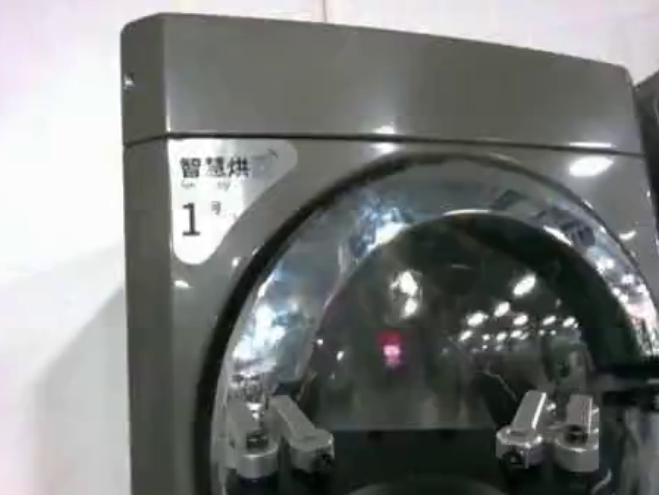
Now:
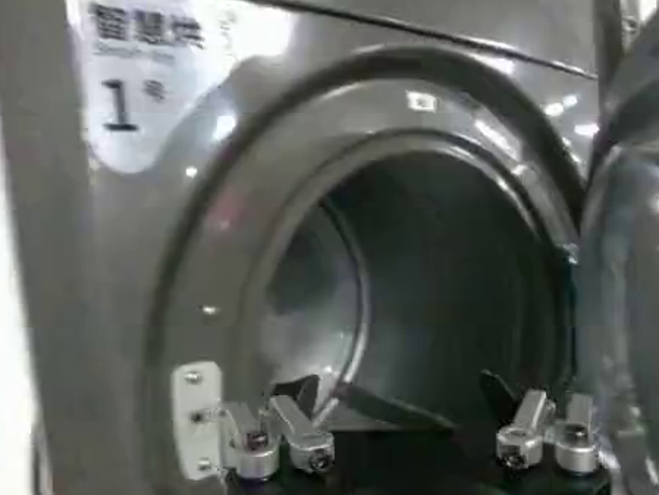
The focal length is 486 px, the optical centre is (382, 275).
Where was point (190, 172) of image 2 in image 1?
[237, 259]
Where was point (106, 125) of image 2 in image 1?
[181, 233]
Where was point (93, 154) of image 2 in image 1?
[173, 253]
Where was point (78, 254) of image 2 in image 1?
[160, 321]
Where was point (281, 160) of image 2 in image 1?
[308, 249]
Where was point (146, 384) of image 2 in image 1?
[199, 417]
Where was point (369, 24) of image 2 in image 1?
[382, 139]
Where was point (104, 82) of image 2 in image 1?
[184, 206]
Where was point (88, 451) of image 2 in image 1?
[157, 465]
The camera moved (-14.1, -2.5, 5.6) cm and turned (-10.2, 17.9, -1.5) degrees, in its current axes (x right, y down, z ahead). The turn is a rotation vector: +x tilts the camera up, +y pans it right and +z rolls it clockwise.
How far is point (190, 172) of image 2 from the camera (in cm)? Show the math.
Match in image 1: (237, 259)
Lens distortion: small
Without the rotation = (237, 259) rotated by (10.2, -17.9, 1.5) degrees = (43, 153)
Parallax in x = 43 - 190 = -147 px
Pixels from centre = 43 - 382 = -339 px
Depth = (focal length · move right - pixels from centre · move ahead) / parallax = (486 · (-14.1) - (-339) · 5.6) / (-147) = (-6852.6 - (-1898.4)) / (-147) = -4954.2 / (-147) = 33.7 cm
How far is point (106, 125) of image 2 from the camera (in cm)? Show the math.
Match in image 1: (181, 233)
Lens distortion: small
Without the rotation = (181, 233) rotated by (10.2, -17.9, 1.5) degrees = (-42, 114)
Parallax in x = -42 - 106 = -148 px
Pixels from centre = -42 - 382 = -424 px
Depth = (focal length · move right - pixels from centre · move ahead) / parallax = (486 · (-14.1) - (-424) · 5.6) / (-148) = (-6852.6 - (-2374.4)) / (-148) = -4478.2 / (-148) = 30.3 cm
